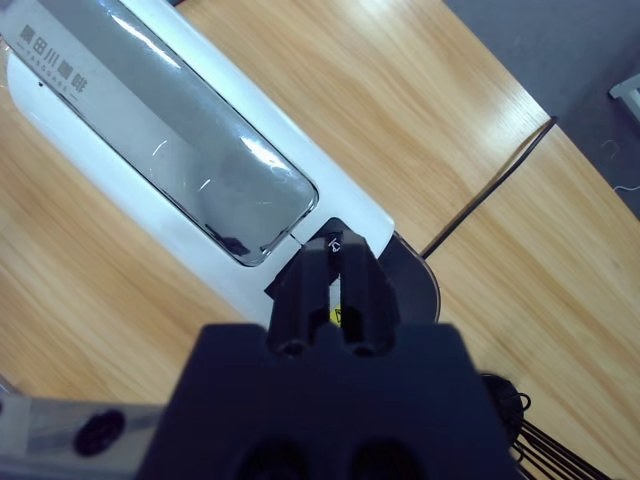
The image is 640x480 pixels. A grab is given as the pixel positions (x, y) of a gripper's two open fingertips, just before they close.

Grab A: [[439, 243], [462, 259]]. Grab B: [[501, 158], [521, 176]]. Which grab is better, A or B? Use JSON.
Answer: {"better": "B", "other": "slips"}

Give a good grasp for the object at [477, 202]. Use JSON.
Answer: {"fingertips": [[492, 171], [508, 188]]}

